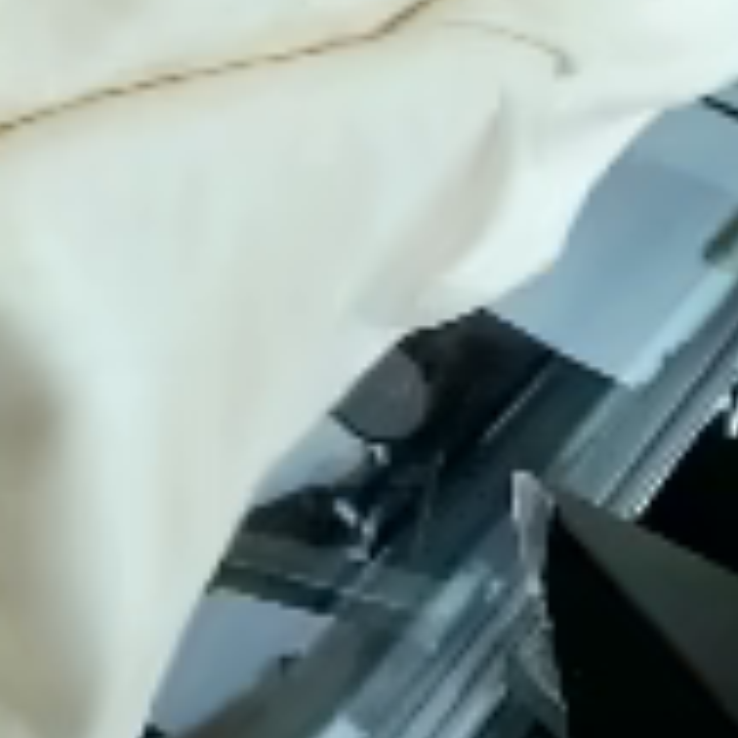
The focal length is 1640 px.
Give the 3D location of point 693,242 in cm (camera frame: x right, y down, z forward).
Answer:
(14.5, -5.7, 75.7)

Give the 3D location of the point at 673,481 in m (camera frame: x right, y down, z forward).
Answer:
(0.147, 0.055, 0.829)

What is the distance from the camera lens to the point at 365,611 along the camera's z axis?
56.3 cm

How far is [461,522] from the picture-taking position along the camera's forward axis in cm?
61.0

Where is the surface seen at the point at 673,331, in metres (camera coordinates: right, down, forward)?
(0.137, -0.017, 0.766)

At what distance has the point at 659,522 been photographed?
2.702 ft

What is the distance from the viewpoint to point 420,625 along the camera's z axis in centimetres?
60.2

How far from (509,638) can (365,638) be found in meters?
0.154

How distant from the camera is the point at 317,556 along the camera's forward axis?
20.47 inches

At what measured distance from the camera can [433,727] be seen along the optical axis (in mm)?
674

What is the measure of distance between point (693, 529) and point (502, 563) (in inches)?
7.06

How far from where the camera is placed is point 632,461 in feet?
2.636

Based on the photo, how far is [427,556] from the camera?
59.3 centimetres

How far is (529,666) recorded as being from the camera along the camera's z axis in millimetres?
699
